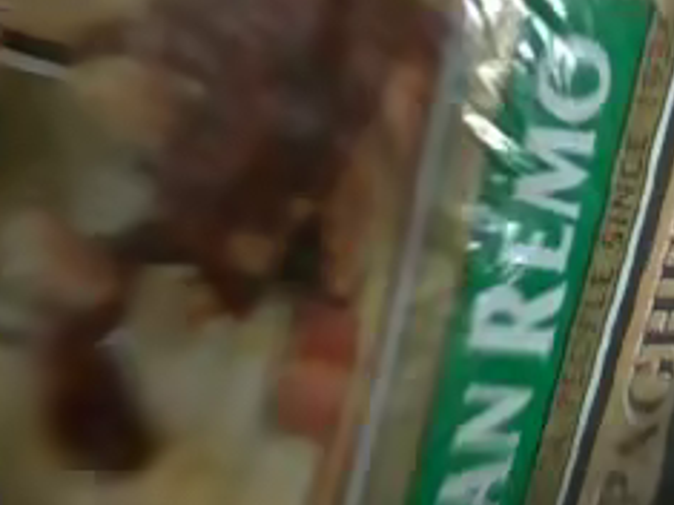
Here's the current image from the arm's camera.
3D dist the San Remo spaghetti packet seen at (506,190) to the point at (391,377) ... 23 millimetres.
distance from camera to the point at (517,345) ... 96 millimetres.
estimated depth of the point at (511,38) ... 91 millimetres.
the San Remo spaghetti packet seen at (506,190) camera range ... 93 millimetres.
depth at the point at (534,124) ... 92 millimetres.
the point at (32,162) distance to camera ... 109 millimetres.
